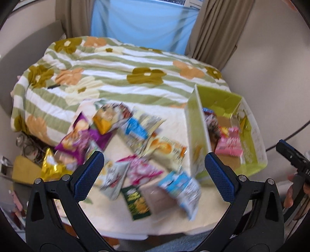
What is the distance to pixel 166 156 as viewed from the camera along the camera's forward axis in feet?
0.953

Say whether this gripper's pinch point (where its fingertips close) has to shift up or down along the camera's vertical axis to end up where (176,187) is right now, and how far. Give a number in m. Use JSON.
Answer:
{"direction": "down", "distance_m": 0.115}

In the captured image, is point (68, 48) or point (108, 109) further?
point (68, 48)

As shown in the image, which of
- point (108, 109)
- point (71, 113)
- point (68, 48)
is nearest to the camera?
point (108, 109)

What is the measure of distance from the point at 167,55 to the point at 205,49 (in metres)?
0.580

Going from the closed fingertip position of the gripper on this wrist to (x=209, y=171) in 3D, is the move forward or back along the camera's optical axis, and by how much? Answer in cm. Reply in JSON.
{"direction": "back", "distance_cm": 3.8}

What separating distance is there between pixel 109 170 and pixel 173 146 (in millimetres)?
174

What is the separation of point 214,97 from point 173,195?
376mm

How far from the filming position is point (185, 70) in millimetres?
946

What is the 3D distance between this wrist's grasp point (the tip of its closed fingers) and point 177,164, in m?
0.183

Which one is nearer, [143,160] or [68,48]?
[143,160]

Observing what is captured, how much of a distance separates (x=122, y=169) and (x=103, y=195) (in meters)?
0.103

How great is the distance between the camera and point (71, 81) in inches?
27.14

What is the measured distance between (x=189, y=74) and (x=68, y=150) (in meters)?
0.993

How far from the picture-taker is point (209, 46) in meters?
1.161

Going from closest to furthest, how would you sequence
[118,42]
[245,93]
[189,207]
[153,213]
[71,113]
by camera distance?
1. [189,207]
2. [153,213]
3. [71,113]
4. [245,93]
5. [118,42]

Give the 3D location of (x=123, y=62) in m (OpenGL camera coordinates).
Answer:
(-0.255, 0.450, -0.865)

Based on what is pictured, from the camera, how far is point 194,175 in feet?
0.990

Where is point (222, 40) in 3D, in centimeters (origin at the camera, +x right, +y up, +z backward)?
(80.9, 94.2, -104.1)

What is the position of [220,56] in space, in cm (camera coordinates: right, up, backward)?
(84.0, 79.6, -121.3)

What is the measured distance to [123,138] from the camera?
33.4cm

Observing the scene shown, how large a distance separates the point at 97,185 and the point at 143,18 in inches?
61.76

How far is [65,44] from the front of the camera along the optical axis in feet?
2.411

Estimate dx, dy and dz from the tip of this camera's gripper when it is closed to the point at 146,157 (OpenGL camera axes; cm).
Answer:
(-2.3, -6.7, -16.9)

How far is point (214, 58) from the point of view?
4.210 feet

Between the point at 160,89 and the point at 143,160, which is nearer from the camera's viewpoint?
the point at 143,160

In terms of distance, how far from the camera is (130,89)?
729 millimetres
